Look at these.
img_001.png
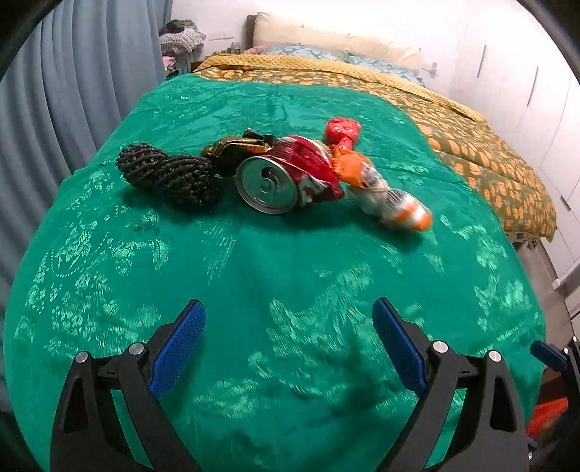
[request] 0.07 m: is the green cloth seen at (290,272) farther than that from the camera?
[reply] yes
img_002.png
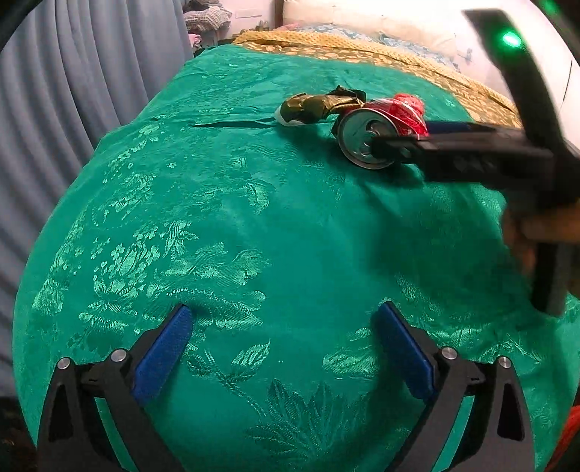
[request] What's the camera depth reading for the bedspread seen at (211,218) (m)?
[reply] around 0.150 m
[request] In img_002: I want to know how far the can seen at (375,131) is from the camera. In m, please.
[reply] around 0.160 m
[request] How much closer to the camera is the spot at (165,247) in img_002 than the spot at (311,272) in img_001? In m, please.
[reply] 0.024 m
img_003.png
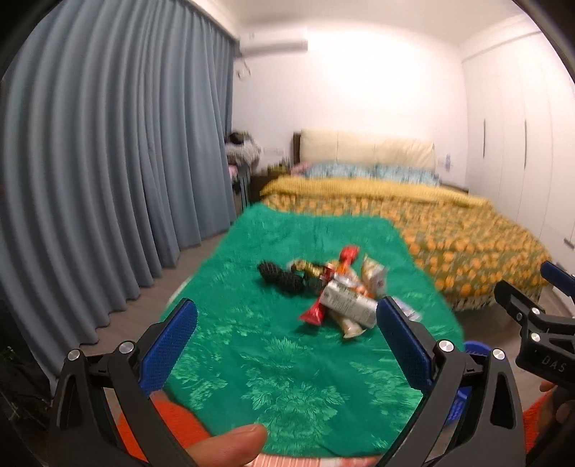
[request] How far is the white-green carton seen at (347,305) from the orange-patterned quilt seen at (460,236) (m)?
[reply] around 0.756 m
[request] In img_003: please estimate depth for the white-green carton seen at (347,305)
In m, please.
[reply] around 0.392 m
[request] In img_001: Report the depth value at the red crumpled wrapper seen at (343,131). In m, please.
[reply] around 0.264 m
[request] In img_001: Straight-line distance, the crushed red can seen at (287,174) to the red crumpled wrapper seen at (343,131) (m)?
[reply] around 0.163 m
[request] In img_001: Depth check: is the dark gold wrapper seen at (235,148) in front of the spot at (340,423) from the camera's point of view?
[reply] no
